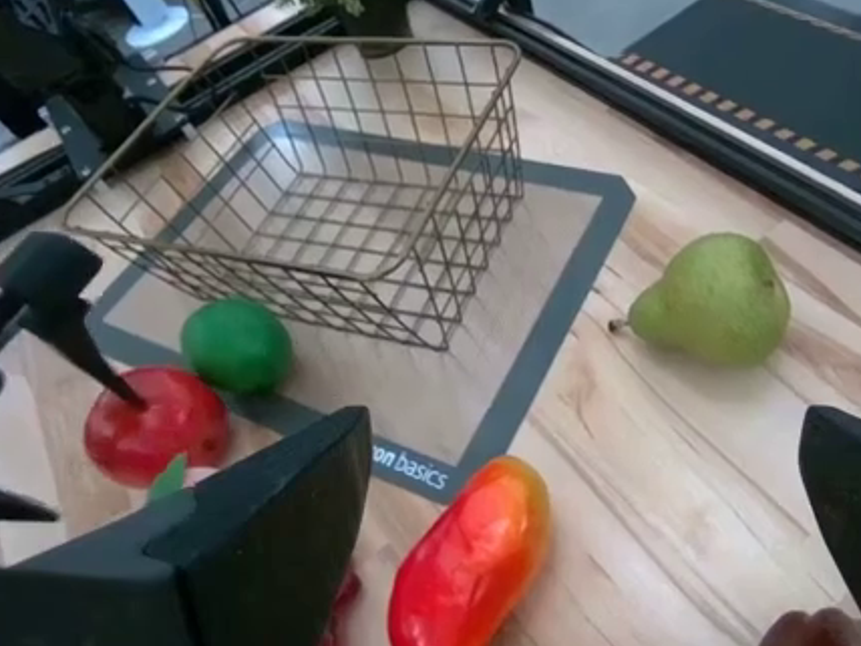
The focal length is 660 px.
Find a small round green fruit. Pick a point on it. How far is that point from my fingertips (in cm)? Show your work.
Where the fingertips would meet: pixel (591, 436), depth ≈ 10.9 cm
Small round green fruit: pixel (238, 345), depth ≈ 43.4 cm
Ahead = object depth - fingertip depth = 43.4 - 10.9 = 32.5 cm
Right of the fingertips ≈ -20.3 cm
Down from the fingertips ≈ -0.5 cm
Total distance = sqrt(ahead^2 + right^2 + down^2) = sqrt(32.5^2 + (-20.3)^2 + (-0.5)^2) = 38.3 cm
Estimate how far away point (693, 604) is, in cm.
34.1
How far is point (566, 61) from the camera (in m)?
0.624
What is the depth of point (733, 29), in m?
2.028
